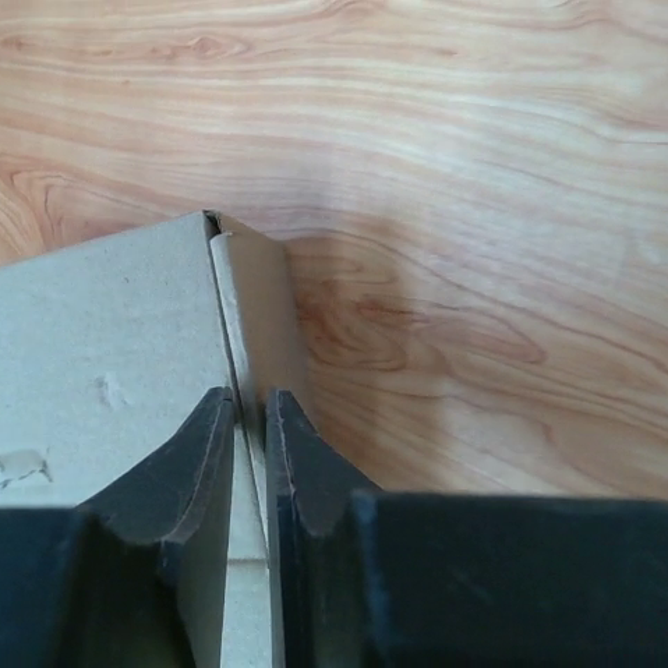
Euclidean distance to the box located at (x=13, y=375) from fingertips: 66 millimeters
